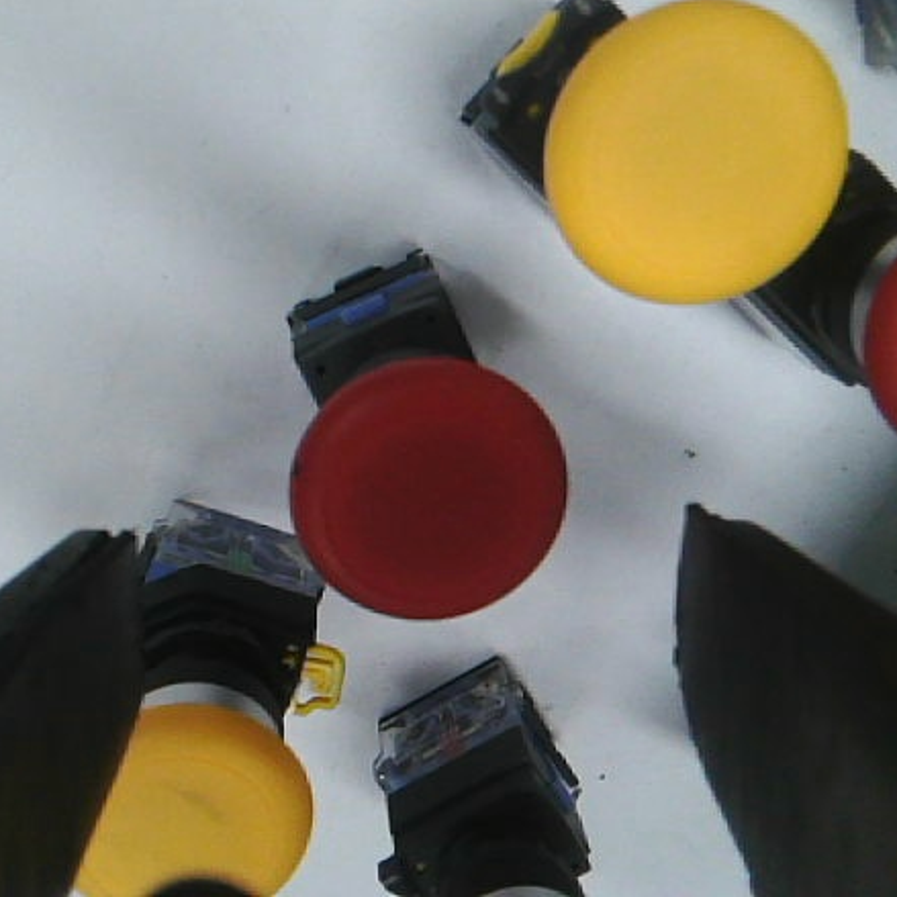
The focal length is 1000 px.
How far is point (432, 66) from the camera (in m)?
0.194
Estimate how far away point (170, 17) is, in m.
0.187
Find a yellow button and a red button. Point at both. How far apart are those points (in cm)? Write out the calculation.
Yellow button: pixel (695, 162), depth ≈ 12.7 cm
Red button: pixel (428, 493), depth ≈ 13.7 cm
Difference across the image ≈ 5.4 cm
Depth difference = 13.7 - 12.7 = 1.0 cm
Distance = sqrt(difference across the image^2 + depth difference^2) = sqrt(5.4^2 + 1.0^2) = 5.5 cm
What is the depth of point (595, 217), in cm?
12.8
